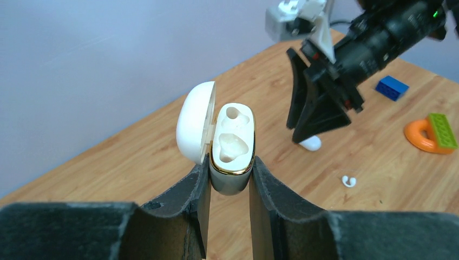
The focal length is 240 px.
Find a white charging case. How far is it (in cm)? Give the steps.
Position in the image: (225, 135)
Edges: (186, 98), (251, 169)
Apparent span = sqrt((251 - 186)**2 + (169 - 98)**2) = 96 px
True span ~ 4.7 cm
Distance from the camera = focal length * true span / apparent span = 240 * 4.7 / 96 = 11.8 cm
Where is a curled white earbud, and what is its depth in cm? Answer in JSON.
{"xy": [353, 181], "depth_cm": 48.6}
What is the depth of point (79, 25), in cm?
44.3
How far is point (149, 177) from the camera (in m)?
0.543
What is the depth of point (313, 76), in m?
0.254
